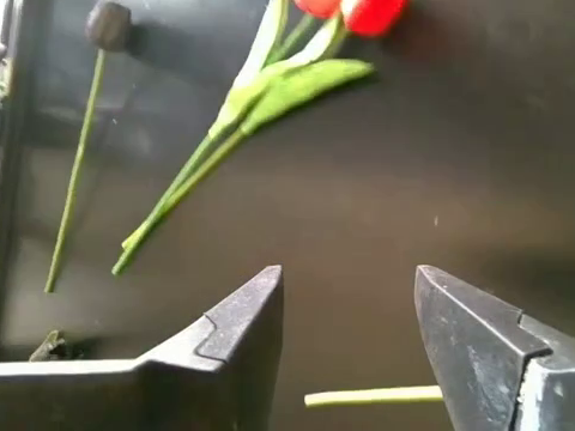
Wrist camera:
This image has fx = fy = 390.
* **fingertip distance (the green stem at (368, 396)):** 144 mm.
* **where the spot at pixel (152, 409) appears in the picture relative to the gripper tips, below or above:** Below.
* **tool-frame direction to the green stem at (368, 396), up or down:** Down.
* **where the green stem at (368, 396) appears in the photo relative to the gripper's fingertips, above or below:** Below.
